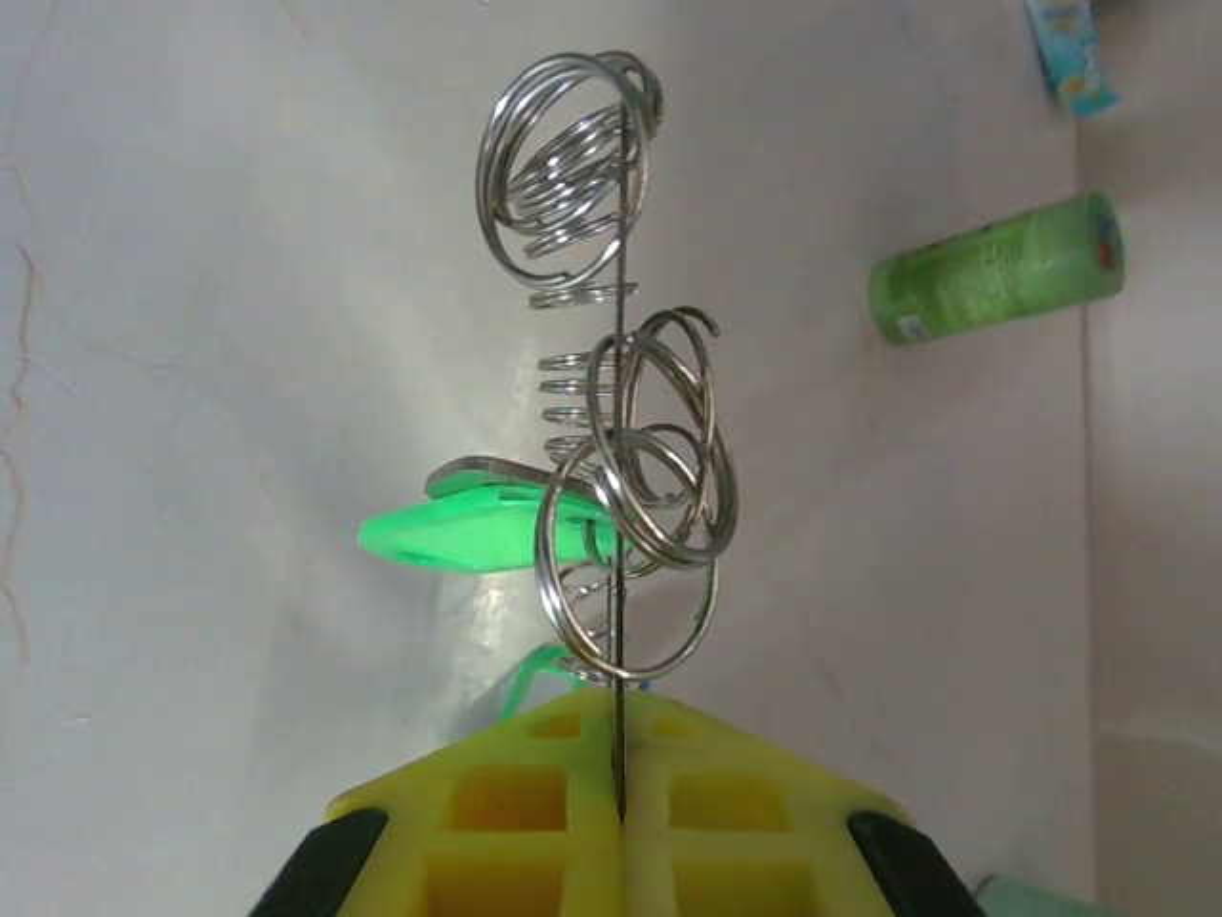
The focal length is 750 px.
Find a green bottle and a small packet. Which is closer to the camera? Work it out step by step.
Green bottle: at (1054, 256), depth: about 33.2 cm
Small packet: at (1089, 86), depth: about 60.4 cm
Depths: 33.2 < 60.4
Answer: green bottle
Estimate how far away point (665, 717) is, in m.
0.083
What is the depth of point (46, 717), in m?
0.172
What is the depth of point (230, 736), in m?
0.195
